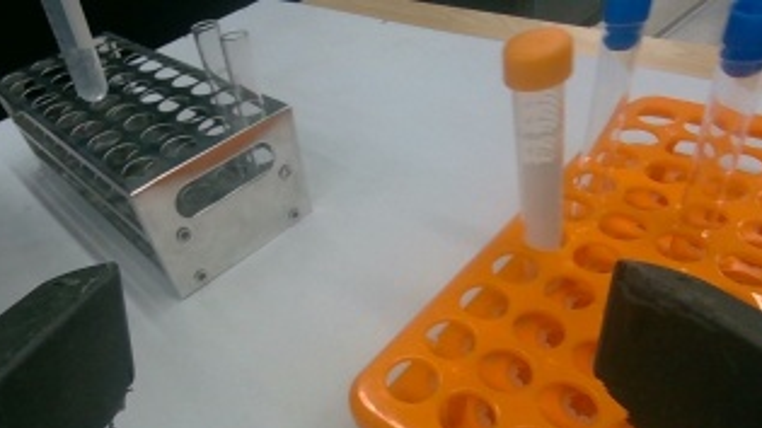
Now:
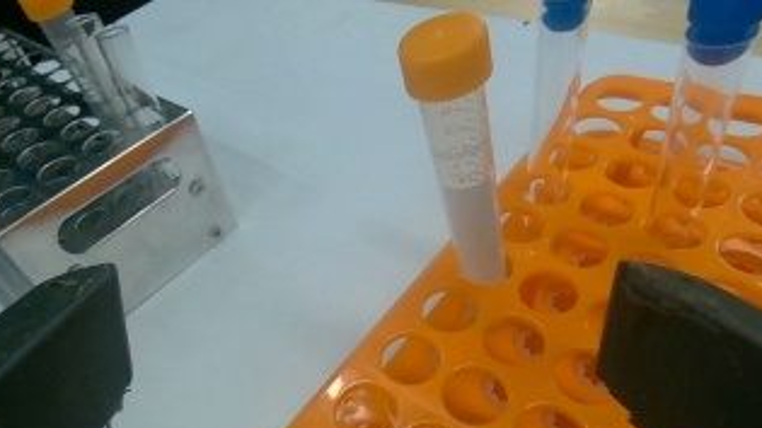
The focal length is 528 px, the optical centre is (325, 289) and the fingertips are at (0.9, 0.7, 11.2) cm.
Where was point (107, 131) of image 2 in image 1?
[217, 118]
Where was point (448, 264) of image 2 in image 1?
[514, 234]
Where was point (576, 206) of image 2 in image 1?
[620, 195]
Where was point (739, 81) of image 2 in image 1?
[755, 105]
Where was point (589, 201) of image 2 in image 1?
[630, 192]
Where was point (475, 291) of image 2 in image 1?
[536, 255]
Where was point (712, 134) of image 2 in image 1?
[734, 146]
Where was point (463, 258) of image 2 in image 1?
[530, 226]
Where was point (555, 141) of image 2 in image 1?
[603, 145]
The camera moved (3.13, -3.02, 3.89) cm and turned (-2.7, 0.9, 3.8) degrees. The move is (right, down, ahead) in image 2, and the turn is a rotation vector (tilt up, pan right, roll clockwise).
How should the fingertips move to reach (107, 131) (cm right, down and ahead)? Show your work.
Match in image 1: (217, 118)
Lens distortion: small
Without the rotation = (217, 118) rotated by (2.7, -0.9, -3.8) degrees = (194, 97)
Disparity in x = 194 − 107 = 87 px
Pixels from centre = 194 − 325 = -131 px
Depth = (focal length × move right − pixels from centre × move ahead) / disparity = (528 × 3.13 − (-131) × 3.89) / 87 = (1652.64 − (-509.59)) / 87 = 2162.23 / 87 = 24.9 cm
Right of the camera = (x − centre x) × depth / focal length = (107 − 325) × 24.9 / 528 = -10.3 cm
Down from the camera = (y − centre y) × depth / focal length = (131 − 289) × 24.9 / 528 = -7.5 cm
Offset = (right, down, depth) − fingertips = (-10.3, -7.5, 24.9) − (0.9, 0.7, 11.2) = (-11.2, -8.2, 13.7) cm
Between the fingers? no
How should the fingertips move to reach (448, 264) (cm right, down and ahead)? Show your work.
Match in image 1: (514, 234)
Lens distortion: small
Without the rotation = (514, 234) rotated by (2.7, -0.9, -3.8) degrees = (501, 197)
Disparity in y = 197 − 264 = -67 px
Pixels from centre = 197 − 289 = -92 px
Depth = (focal length × move down − pixels from centre × move ahead) / disparity = (528 × (-3.02) − (-92) × 3.89) / (-67) = (-1594.56 − (-357.88)) / (-67) = -1236.68 / (-67) = 18.5 cm
Right of the camera = (x − centre x) × depth / focal length = (448 − 325) × 18.5 / 528 = 4.3 cm
Down from the camera = (y − centre y) × depth / focal length = (264 − 289) × 18.5 / 528 = -0.9 cm
Offset = (right, down, depth) − fingertips = (4.3, -0.9, 18.5) − (0.9, 0.7, 11.2) = (3.4, -1.6, 7.3) cm
Between the fingers? no
